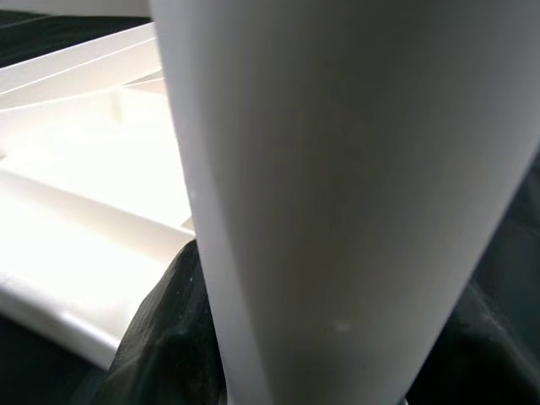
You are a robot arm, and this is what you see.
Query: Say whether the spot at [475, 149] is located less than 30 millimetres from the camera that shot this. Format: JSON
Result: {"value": false}
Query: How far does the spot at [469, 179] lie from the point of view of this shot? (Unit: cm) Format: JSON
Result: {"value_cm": 5}
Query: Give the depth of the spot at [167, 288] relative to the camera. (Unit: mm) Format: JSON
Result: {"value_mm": 63}
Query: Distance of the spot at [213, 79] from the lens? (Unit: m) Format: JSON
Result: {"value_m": 0.05}
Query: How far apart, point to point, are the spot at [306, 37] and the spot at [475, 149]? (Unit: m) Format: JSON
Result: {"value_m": 0.03}
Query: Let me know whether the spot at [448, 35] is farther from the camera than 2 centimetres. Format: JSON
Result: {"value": true}
